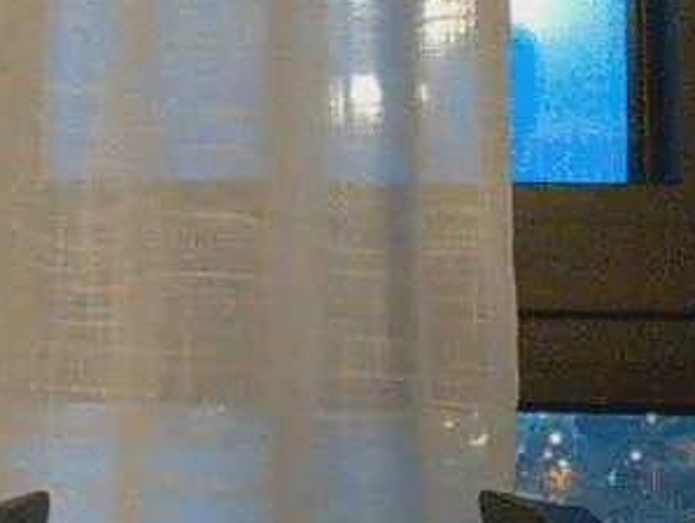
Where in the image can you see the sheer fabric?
(52,145)

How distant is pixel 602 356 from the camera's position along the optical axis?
499 millimetres

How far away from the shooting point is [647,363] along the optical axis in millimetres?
501

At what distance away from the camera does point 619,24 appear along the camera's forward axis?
0.525 m

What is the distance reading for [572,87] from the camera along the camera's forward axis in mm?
520

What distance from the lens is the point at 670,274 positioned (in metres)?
0.500

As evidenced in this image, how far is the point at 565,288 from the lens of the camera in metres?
0.494

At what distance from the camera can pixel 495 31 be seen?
42.1 cm

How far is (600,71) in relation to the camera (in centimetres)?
52.2
